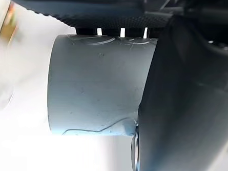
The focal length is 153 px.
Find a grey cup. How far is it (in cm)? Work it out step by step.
Position in the image: (94, 88)
Opposite edges: (98, 133), (103, 36)
Apparent size = √((103 − 98)² + (133 − 36)²) = 97 px
Actual size ≈ 5.8 cm
Distance = focal length × actual size ÷ apparent size = 153 × 5.8 ÷ 97 = 9.1 cm
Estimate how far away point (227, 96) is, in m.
0.04
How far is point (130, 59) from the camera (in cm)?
8.7
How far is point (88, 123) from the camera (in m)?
0.09
